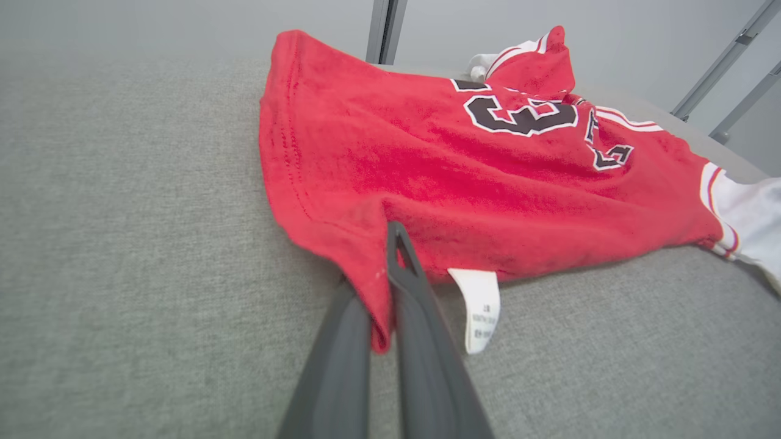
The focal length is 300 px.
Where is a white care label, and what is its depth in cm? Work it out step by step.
Position in the image: (478, 284)
Edges: (471, 269), (488, 342)
Size in the image = √((488 − 471)² + (342 − 269)²) = 75 px
Actual size ≈ 2.9 cm
Distance from the camera = focal length × actual size ÷ size in the image = 300 × 2.9 ÷ 75 = 11.6 cm
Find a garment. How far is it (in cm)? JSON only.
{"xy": [532, 186], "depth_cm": 16.8}
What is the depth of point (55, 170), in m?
0.144
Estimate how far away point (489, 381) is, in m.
0.117
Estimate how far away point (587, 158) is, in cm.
20.0
